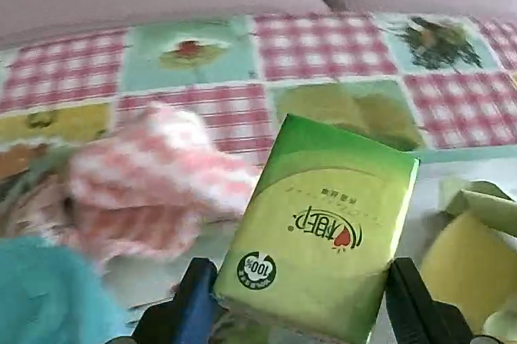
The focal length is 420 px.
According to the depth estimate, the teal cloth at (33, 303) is 13.9 centimetres from the camera.
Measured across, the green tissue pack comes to 4.4 centimetres.
